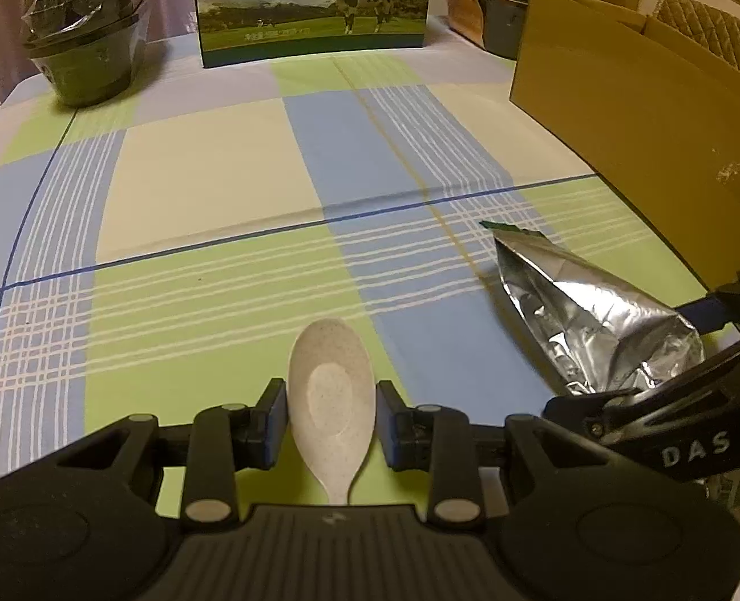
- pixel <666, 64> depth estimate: 21 cm
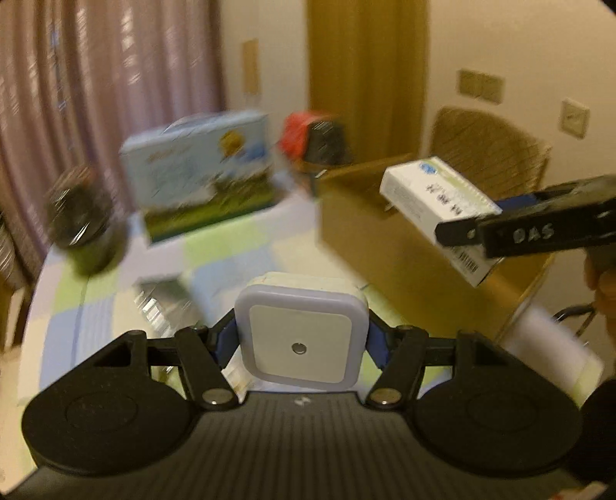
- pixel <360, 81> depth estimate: 74 cm
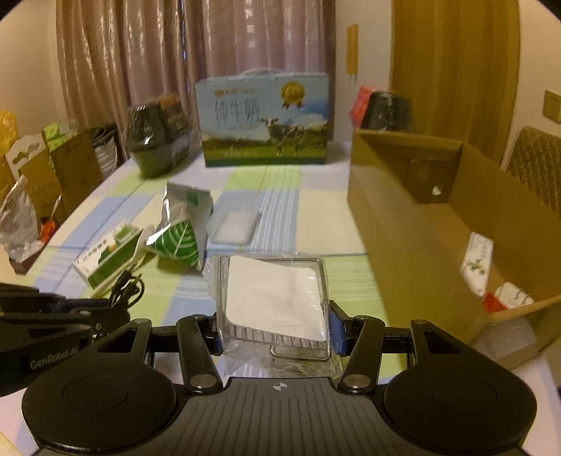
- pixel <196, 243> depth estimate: 34 cm
